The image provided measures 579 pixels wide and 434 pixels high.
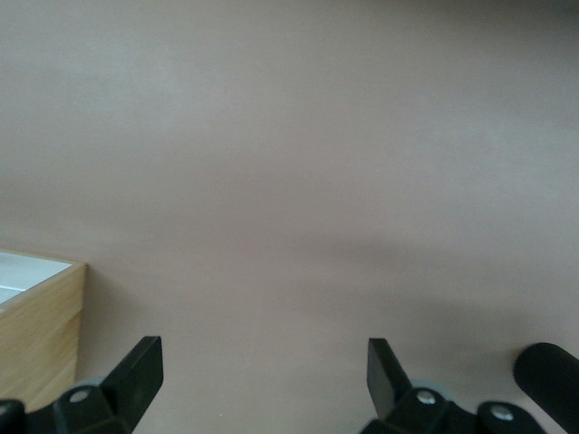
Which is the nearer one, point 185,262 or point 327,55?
point 327,55

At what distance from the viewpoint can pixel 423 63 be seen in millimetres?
479

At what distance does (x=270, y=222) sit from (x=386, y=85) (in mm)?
252

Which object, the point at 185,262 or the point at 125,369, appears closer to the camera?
the point at 125,369

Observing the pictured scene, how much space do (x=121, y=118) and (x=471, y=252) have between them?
0.546m

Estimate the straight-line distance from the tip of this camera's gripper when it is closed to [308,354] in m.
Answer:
0.425

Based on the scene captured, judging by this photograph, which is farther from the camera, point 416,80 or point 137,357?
point 416,80

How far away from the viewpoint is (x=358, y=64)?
18.71 inches

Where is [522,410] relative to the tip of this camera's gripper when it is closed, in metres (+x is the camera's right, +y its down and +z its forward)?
(0.075, -0.006, -0.067)

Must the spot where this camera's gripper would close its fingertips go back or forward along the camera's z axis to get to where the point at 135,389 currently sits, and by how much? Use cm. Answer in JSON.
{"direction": "back", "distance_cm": 4.0}

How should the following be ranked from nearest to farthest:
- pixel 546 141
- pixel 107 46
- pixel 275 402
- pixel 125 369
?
pixel 125 369
pixel 107 46
pixel 546 141
pixel 275 402

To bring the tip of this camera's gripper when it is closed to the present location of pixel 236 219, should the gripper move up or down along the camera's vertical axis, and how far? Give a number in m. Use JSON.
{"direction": "up", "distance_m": 0.059}

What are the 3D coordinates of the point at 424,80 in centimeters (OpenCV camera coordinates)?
(18.5, -19.3, 48.4)

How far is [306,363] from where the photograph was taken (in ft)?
1.836

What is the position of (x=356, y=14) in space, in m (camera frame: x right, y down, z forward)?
(0.087, -0.273, 0.463)

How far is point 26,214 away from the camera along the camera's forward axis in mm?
492

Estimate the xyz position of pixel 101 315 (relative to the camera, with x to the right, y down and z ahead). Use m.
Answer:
(-0.288, 0.147, 0.527)

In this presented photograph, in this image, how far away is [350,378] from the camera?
0.569 meters

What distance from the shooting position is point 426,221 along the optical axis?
0.523 metres

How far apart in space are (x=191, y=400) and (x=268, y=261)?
10.54 inches

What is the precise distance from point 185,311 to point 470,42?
0.564m

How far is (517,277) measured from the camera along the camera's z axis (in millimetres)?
548

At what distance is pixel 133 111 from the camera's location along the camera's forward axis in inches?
18.61

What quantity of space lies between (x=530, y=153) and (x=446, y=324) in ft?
0.949

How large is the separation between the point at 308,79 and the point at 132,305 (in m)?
0.419

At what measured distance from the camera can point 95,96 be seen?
466 millimetres

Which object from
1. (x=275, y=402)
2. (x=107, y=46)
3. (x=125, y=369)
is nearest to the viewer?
(x=125, y=369)
